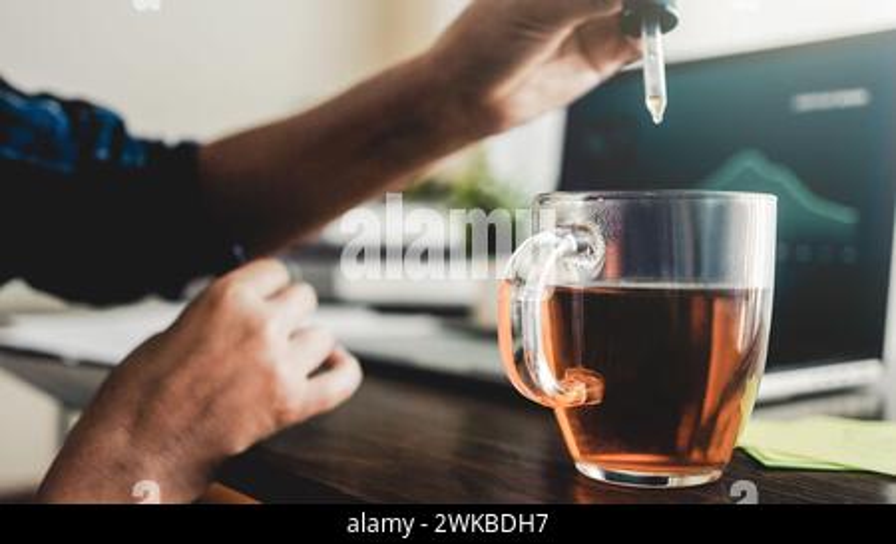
1. how far away is the glass mug from the camera in this shot
Answer in inches. Roughly is fine. Just the number.
19
2. Give your best guess for how wide the glass mug is. Answer in inches. Roughly is fine. Just the number.
4
3. I'm wondering whether the mug handle is less wide than 4in.
yep
